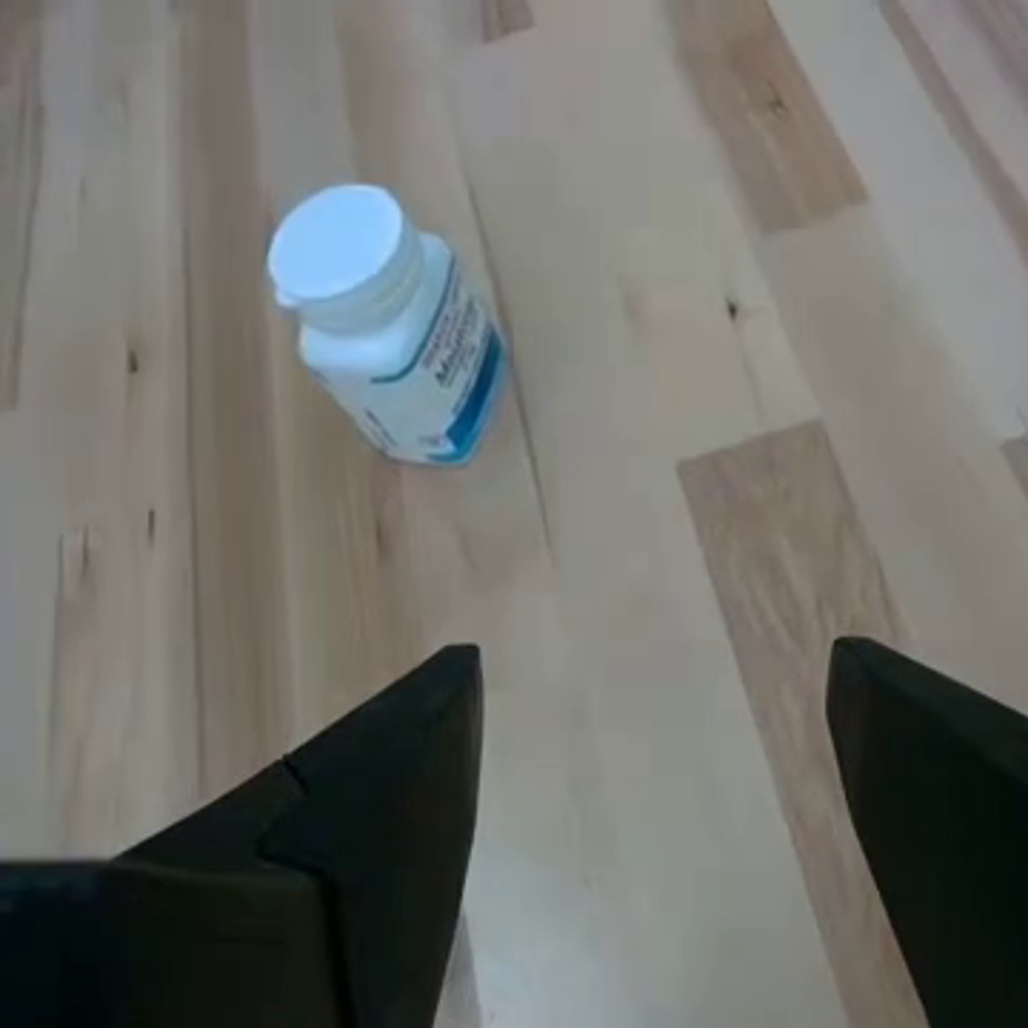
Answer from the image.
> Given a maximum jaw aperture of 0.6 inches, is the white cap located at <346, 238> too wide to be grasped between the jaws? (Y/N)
Y
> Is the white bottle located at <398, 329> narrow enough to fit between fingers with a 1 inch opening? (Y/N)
N
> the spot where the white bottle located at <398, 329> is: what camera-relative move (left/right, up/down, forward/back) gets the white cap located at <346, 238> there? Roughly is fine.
Right by 0 inches, then down by 1 inch, then forward by 0 inches
